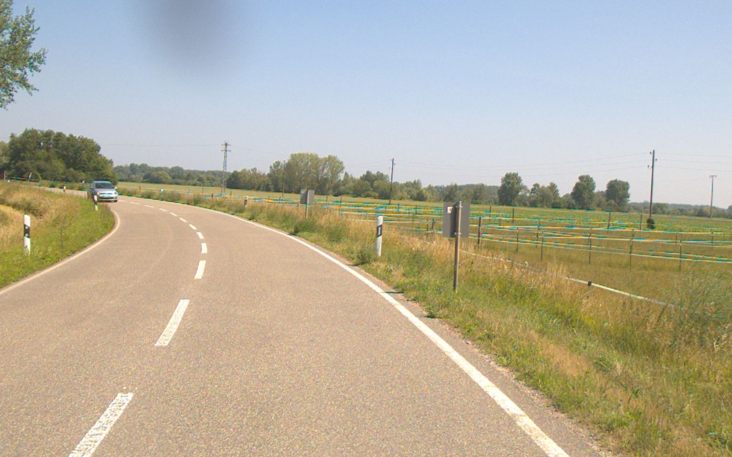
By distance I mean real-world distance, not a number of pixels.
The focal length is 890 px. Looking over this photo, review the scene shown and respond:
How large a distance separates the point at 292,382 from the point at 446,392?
124 cm

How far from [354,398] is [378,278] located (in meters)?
8.73

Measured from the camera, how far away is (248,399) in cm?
671

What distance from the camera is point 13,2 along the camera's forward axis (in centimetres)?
5363

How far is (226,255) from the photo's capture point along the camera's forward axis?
20.6m

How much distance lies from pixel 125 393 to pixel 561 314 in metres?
7.14

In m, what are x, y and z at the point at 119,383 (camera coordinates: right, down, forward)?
(-1.97, 1.18, 7.17)

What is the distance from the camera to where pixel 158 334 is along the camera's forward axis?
30.9 feet

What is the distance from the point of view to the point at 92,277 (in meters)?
15.7

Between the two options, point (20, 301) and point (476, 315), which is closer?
point (476, 315)

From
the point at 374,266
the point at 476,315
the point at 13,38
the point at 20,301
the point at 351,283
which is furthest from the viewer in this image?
the point at 13,38

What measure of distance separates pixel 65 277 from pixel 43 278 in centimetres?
35

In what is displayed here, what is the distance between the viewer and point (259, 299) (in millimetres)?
12586

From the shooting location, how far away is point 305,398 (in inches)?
268

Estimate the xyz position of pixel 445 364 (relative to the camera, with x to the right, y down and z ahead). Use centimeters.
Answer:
(70, 115, 798)

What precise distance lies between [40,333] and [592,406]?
19.9ft

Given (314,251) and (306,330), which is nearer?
(306,330)

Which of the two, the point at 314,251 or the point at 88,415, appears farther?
the point at 314,251

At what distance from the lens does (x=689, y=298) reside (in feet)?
32.9

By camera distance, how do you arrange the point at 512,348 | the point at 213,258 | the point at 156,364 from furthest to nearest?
the point at 213,258
the point at 512,348
the point at 156,364

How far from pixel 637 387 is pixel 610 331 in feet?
10.3

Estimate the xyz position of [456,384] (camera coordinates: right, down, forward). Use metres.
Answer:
(0.71, 1.18, 7.14)

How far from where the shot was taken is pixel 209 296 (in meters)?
12.8
